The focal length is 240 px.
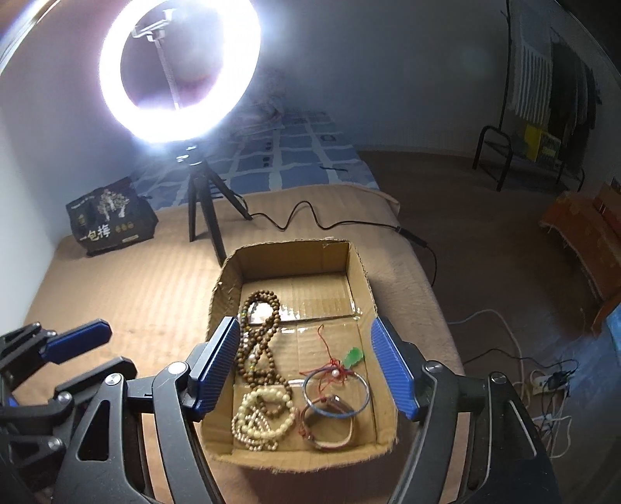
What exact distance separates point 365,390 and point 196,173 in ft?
1.214

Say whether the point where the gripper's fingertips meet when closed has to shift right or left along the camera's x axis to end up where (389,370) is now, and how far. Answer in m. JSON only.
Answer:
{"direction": "right", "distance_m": 0.033}

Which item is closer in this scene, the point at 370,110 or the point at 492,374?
the point at 492,374

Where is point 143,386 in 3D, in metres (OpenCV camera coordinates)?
(-0.061, 0.048, 0.064)

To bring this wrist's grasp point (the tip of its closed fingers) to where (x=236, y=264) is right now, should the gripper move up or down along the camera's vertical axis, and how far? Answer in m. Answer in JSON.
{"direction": "up", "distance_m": 0.027}

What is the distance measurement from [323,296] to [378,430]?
0.185m

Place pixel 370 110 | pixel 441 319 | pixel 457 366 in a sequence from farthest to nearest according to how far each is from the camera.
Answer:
pixel 370 110 → pixel 441 319 → pixel 457 366

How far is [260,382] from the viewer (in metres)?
0.235

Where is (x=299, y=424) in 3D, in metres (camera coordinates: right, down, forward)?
(-0.006, 0.161, 0.189)

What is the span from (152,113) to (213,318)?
0.983ft

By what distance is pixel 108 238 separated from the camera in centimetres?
41.3

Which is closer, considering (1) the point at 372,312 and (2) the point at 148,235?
(1) the point at 372,312

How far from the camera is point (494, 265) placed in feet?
2.437

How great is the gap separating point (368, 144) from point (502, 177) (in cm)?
97.2

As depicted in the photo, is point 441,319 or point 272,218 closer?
point 441,319

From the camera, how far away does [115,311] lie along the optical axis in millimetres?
318

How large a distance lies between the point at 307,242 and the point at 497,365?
0.676 meters

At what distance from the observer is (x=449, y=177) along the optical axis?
1.241 m

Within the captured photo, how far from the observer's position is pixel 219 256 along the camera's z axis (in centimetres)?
37.7

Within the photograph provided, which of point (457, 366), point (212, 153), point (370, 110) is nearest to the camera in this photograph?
point (457, 366)

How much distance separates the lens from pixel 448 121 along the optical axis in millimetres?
1313

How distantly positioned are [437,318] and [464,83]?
1799 millimetres

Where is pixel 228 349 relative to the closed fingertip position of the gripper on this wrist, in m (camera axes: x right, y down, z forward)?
(-0.036, 0.004, -0.033)

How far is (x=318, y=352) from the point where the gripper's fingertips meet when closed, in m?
0.156

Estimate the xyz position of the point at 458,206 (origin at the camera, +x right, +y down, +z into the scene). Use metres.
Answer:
(0.792, -0.266, 1.030)

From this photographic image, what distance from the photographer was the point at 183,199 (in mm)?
582

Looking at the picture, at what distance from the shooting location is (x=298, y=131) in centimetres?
93.5
